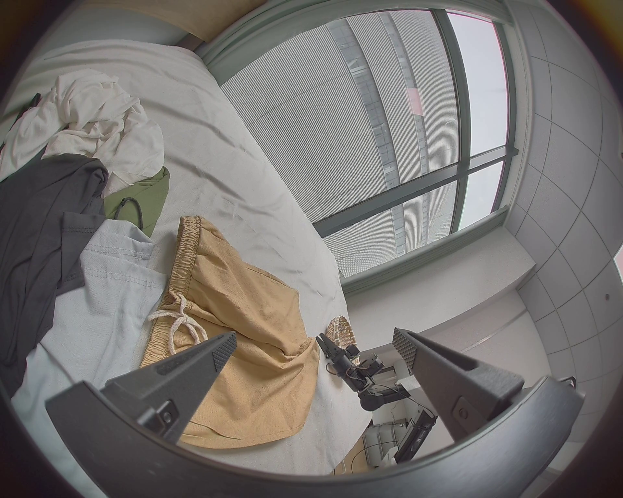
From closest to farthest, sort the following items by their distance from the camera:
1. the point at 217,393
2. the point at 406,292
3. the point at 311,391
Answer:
the point at 217,393 < the point at 311,391 < the point at 406,292

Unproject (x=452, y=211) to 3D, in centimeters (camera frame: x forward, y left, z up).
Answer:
(163.5, -172.4, 45.7)

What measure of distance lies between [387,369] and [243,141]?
9.726 feet

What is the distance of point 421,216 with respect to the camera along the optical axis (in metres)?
1.608

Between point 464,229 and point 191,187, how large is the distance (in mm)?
2614

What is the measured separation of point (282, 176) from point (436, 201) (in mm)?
1588

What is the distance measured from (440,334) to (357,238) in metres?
2.012

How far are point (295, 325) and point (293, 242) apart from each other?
16.04 inches

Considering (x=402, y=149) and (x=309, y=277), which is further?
(x=402, y=149)

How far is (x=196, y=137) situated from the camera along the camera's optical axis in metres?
0.371

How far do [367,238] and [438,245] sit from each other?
3.193ft

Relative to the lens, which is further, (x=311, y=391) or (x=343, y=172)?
(x=343, y=172)

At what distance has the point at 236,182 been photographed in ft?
1.665

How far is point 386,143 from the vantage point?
3.657ft

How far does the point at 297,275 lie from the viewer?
0.692m

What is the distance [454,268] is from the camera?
1.789 meters

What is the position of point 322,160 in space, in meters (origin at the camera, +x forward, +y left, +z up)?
(1.183, -0.091, 0.668)

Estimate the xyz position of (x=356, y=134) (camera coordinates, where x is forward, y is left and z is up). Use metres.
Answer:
(1.056, -0.333, 0.837)

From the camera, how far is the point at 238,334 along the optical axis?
26.4cm

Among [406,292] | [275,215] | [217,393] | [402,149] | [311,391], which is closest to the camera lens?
[217,393]

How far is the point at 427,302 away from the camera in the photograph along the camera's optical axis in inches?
69.15

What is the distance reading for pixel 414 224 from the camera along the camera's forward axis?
167.0cm

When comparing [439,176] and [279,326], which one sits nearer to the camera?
[279,326]
